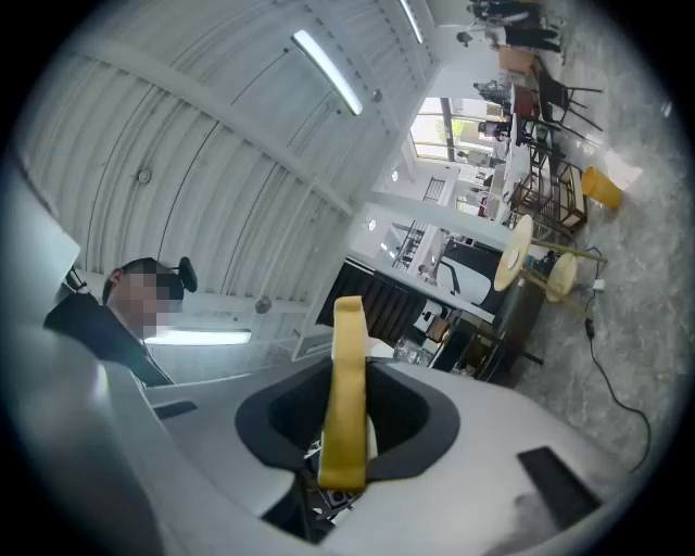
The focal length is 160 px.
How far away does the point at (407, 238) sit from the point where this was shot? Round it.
The distance between the lens and the point at (407, 238) is 26 ft.
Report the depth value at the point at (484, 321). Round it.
Measured from the camera, the point at (484, 321) is 5 ft away.
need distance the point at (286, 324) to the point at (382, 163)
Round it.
The actual distance between the point at (286, 324) and the point at (382, 163) is close to 10 ft.
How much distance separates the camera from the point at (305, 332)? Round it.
The z-distance from the camera to the point at (305, 332) is 8 ft.
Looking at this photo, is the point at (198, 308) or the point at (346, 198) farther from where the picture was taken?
Of the two, the point at (198, 308) and the point at (346, 198), the farther is the point at (346, 198).
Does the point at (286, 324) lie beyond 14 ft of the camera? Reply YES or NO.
NO
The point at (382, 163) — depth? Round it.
The range from the camera to the point at (382, 163) is 7 ft.
